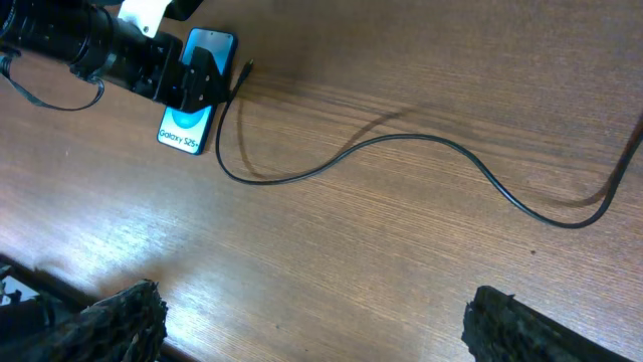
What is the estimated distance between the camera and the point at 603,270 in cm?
26.6

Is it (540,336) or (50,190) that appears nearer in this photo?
(540,336)

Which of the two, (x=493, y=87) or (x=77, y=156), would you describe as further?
(x=77, y=156)

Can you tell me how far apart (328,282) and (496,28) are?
301 millimetres

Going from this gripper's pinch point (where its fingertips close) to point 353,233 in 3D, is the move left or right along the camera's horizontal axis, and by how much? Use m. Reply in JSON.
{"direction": "right", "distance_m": 0.036}

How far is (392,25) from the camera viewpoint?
34.6cm

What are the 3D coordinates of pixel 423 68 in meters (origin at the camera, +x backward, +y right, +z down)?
(-0.330, 0.107, -0.113)

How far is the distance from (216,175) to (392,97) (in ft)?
0.743

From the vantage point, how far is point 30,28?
23.0cm

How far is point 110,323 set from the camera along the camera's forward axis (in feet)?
0.237

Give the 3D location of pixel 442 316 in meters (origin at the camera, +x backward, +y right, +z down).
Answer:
(-0.302, 0.116, 0.127)

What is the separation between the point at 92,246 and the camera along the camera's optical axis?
0.460 metres

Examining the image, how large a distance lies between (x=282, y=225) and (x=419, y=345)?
181mm

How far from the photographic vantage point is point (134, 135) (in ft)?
1.492

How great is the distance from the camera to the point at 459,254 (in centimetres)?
30.3

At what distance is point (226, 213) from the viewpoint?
1.283 feet

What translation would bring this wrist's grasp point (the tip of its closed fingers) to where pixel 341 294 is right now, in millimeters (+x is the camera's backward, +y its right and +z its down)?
(-241, 23, 83)

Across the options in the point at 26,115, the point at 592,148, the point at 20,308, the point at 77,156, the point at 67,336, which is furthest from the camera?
the point at 26,115

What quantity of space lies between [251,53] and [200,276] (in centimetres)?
27.9

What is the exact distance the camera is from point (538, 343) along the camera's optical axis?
0.067 metres

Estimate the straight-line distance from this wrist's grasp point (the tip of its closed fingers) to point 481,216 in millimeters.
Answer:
254

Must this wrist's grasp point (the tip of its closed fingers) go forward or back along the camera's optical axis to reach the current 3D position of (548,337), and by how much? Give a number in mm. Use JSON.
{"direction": "back", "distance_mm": 30}

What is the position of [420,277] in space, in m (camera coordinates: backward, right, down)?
(-0.312, 0.098, 0.093)

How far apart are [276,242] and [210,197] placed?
10.5cm

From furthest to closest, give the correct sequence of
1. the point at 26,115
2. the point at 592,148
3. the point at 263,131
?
the point at 26,115, the point at 263,131, the point at 592,148

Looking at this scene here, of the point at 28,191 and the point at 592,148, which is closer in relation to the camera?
the point at 592,148

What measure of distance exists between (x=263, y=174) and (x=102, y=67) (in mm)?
183
